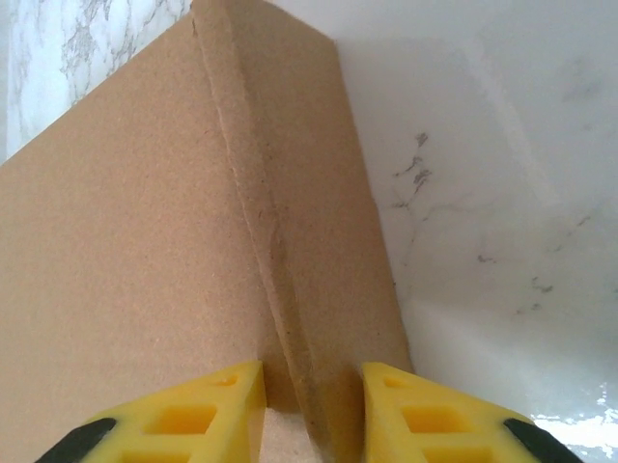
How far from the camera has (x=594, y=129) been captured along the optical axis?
0.08m

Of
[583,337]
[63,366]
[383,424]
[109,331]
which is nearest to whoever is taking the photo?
[383,424]

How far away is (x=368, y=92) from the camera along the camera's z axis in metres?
0.11

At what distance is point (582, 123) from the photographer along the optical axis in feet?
0.26

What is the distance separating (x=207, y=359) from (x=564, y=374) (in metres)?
0.09

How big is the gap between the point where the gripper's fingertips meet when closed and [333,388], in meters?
0.009

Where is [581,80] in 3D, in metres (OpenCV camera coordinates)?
(0.055, -0.031, 0.076)

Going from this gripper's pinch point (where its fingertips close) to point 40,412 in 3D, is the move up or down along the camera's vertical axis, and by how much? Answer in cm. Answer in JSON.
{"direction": "down", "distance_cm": 5.3}

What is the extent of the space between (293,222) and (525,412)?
0.262ft

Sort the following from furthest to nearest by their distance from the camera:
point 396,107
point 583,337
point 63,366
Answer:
point 63,366
point 396,107
point 583,337

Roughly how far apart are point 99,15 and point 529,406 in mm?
290

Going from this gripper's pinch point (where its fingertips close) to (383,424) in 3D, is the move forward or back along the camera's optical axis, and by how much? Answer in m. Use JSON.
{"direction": "back", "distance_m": 0.030}

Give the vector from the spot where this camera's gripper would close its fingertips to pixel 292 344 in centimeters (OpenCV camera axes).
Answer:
(-0.4, -1.2, -1.1)

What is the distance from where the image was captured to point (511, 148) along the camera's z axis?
8.8 centimetres

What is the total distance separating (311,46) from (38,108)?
40.3 cm

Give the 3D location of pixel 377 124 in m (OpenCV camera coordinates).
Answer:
(0.020, -0.032, 0.112)

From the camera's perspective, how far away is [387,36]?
0.10 meters

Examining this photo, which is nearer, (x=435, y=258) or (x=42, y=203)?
(x=435, y=258)

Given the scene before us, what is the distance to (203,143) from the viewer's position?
9.2cm

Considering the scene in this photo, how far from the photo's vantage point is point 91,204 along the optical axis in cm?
12.8

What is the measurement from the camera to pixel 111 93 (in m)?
0.11

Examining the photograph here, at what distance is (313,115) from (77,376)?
0.14m

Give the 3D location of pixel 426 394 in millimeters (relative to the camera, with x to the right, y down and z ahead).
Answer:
(23, 31, 72)

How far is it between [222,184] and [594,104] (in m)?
0.08

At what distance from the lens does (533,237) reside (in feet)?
0.29

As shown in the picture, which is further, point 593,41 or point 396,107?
point 396,107

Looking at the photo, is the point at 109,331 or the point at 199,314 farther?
the point at 109,331
